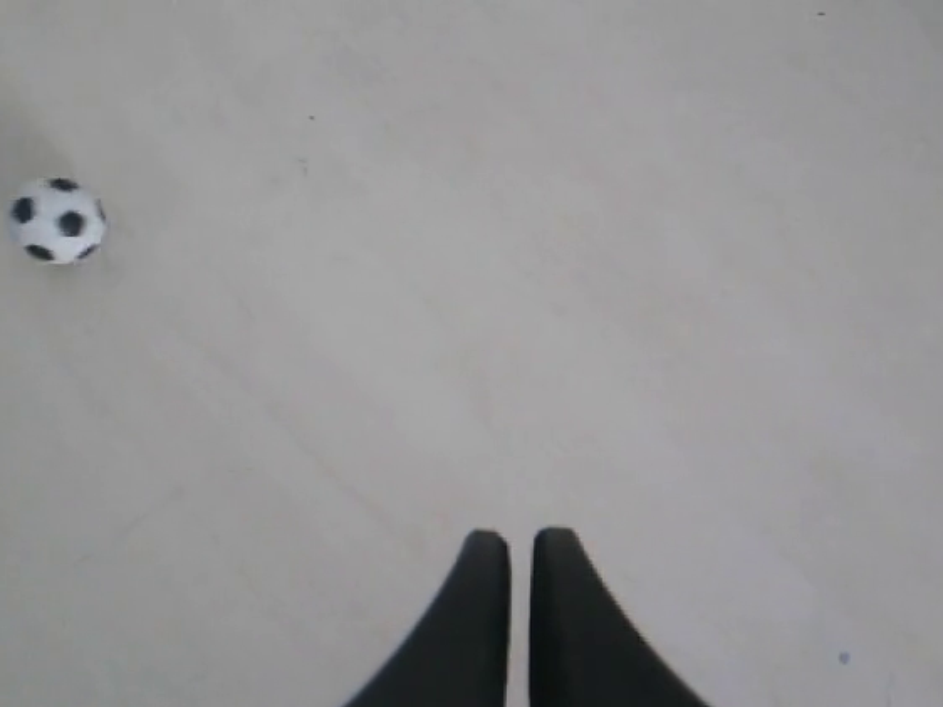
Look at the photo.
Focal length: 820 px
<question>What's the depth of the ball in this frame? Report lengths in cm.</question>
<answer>36.7 cm</answer>
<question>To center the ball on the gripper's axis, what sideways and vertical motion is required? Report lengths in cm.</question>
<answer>left: 20.2 cm, up: 0.3 cm</answer>
